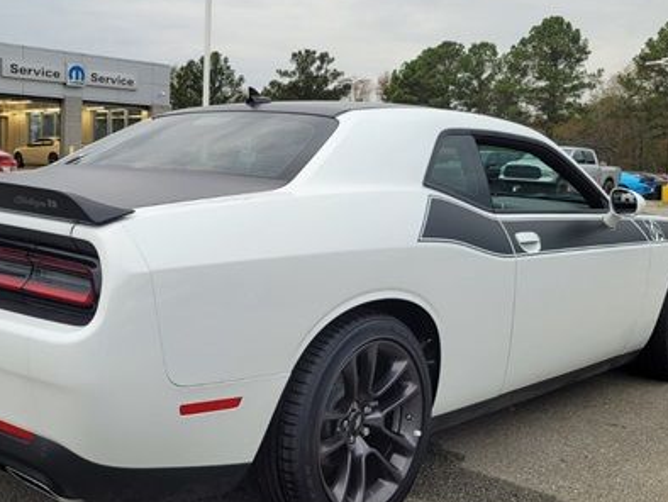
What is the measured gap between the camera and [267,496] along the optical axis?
2564 mm

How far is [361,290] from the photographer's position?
2.60m

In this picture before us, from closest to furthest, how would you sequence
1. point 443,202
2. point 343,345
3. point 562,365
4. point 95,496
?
point 95,496
point 343,345
point 443,202
point 562,365

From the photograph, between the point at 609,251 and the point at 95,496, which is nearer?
the point at 95,496

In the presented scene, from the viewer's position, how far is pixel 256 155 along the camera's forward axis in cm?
299

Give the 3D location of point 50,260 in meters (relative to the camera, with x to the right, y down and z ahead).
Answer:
(-0.78, 0.03, 2.22)

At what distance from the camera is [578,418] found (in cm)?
409

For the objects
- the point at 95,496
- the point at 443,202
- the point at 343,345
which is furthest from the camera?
the point at 443,202

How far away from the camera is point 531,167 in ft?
12.6

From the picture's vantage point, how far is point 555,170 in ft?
13.0

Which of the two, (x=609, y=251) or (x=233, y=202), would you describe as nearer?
(x=233, y=202)

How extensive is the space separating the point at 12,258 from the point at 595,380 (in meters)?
3.49

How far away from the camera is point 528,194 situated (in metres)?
3.80

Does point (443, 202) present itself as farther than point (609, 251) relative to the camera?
No

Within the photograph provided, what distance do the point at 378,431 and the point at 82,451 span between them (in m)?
1.05

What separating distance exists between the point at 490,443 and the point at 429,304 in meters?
1.07

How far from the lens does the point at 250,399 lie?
2.32 m

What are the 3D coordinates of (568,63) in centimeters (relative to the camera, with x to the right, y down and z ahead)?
(1941, -1558, 6947)

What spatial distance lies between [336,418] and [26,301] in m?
1.01

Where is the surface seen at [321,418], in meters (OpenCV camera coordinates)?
(-0.04, 0.50, 2.51)

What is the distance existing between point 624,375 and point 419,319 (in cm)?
244

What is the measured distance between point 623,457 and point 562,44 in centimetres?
7017

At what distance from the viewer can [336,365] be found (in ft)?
8.30
